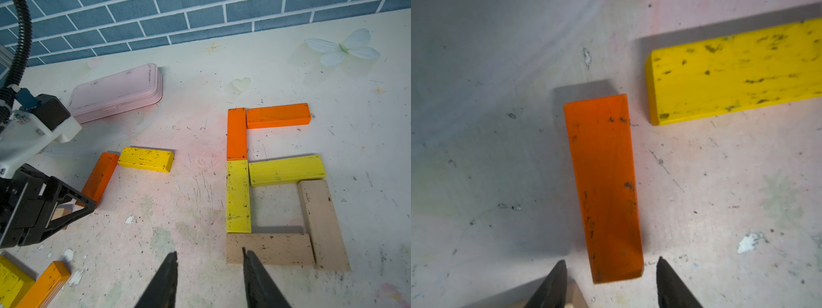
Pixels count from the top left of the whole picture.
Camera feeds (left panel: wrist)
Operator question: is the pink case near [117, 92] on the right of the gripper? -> No
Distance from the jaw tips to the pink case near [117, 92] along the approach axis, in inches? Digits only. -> 11.8
